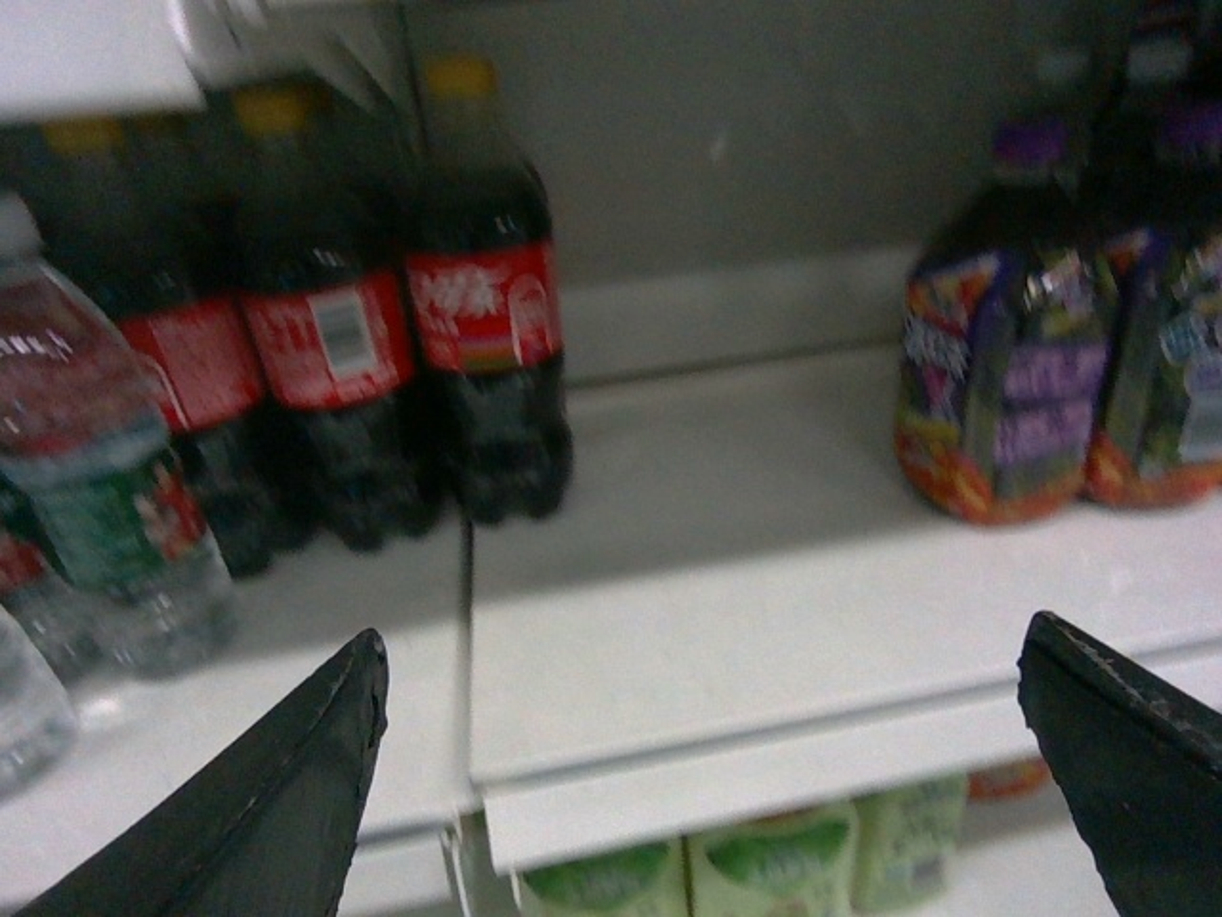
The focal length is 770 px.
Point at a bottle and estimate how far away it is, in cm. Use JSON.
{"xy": [485, 300], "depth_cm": 37.0}
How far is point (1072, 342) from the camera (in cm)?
36.2
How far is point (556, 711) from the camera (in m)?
0.32
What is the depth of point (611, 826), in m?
0.30
